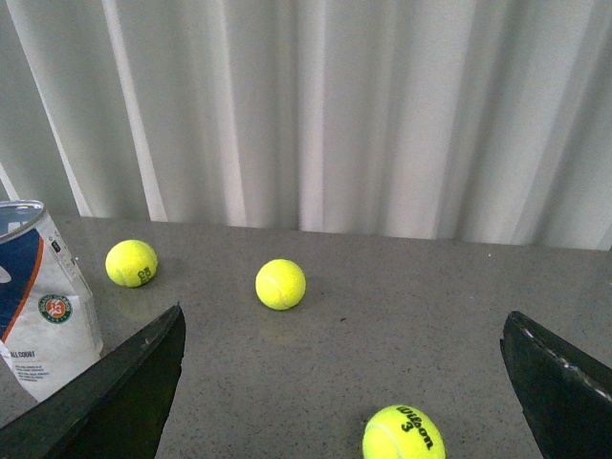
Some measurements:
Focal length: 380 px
<question>Okay, the pale pleated curtain at [325, 106] versus the can at [43, 297]: which one's closer to the camera?</question>
<answer>can</answer>
<question>Okay, pixel [148, 361] versus pixel [273, 214]: which one's closer to the camera?</question>
<answer>pixel [148, 361]</answer>
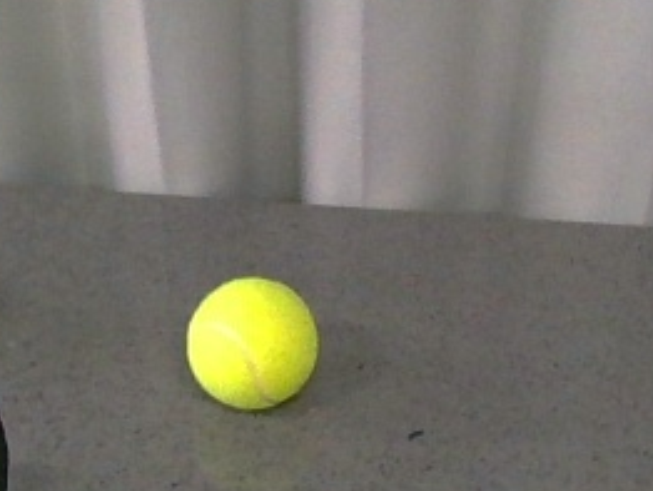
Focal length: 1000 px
<question>Okay, pixel [208, 414] versus pixel [350, 290]: which one's closer to the camera?</question>
<answer>pixel [208, 414]</answer>
<question>Okay, pixel [300, 235] versus pixel [170, 412]: which one's closer to the camera?</question>
<answer>pixel [170, 412]</answer>
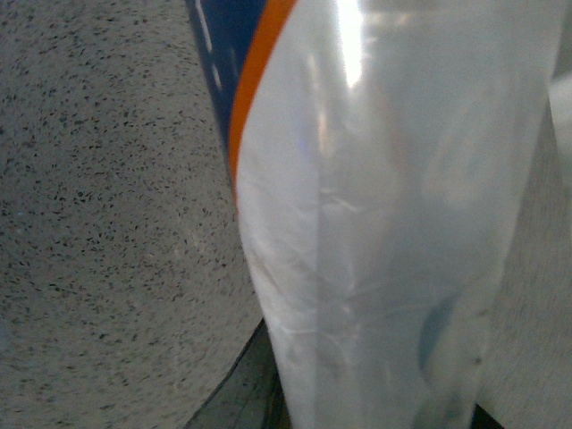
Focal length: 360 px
<question>Okay, pixel [509, 356] versus pixel [105, 321]: which one's closer to the camera?</question>
<answer>pixel [105, 321]</answer>
